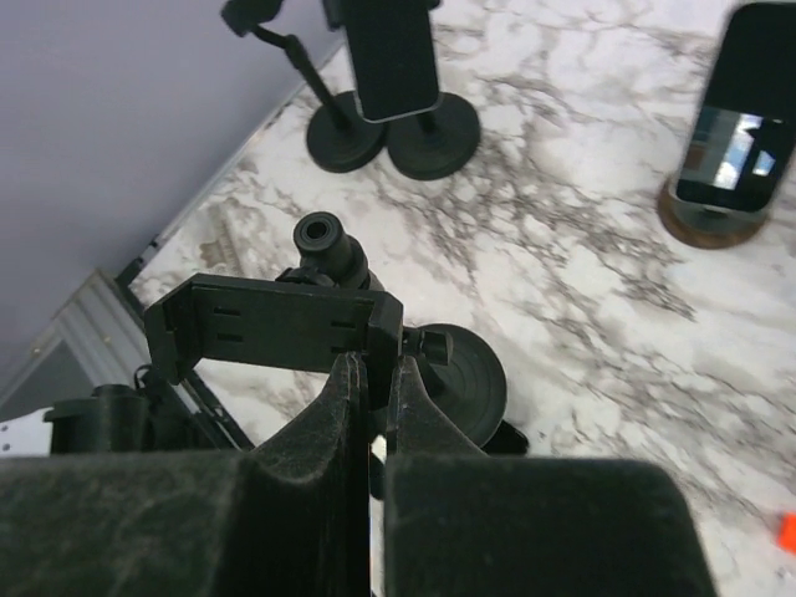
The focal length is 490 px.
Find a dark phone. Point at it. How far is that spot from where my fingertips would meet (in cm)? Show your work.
Where the fingertips would meet: at (382, 366), depth: about 14.9 cm
Dark phone: at (388, 31), depth: about 37.0 cm
Ahead = object depth - fingertip depth = 37.0 - 14.9 = 22.1 cm
Right of the fingertips: about -0.4 cm
Down from the fingertips: about -22.6 cm
Straight-line distance = sqrt(ahead^2 + right^2 + down^2) = sqrt(22.1^2 + (-0.4)^2 + (-22.6)^2) = 31.6 cm
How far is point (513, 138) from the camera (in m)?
0.541
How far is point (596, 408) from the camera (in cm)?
43.3
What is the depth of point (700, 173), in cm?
38.6
